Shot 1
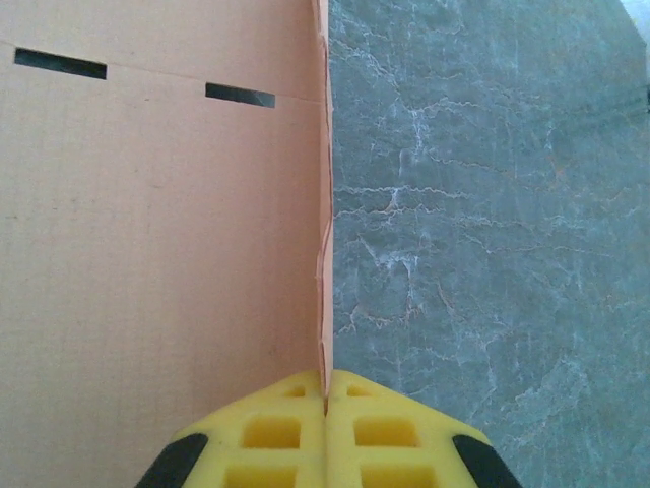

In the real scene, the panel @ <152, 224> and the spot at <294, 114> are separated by 6cm, point to point.
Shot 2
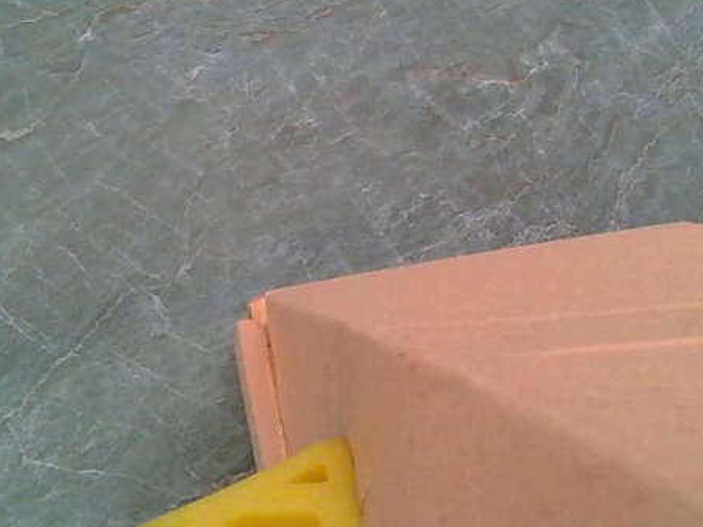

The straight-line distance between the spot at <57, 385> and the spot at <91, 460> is 2cm.
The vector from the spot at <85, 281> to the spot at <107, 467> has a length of 5cm.
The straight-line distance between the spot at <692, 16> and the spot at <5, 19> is 30cm.
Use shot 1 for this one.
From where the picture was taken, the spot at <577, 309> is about 28cm away.
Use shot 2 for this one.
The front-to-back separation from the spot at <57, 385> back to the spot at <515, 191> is 6cm.
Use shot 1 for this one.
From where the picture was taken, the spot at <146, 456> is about 10cm away.
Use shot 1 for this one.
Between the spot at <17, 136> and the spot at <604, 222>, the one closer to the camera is the spot at <17, 136>.
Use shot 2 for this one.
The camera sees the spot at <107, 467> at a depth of 17cm.
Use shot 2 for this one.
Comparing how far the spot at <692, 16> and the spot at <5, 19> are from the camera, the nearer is the spot at <5, 19>.
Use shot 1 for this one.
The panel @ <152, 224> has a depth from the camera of 11cm.
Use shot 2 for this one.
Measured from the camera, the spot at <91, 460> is 17cm away.
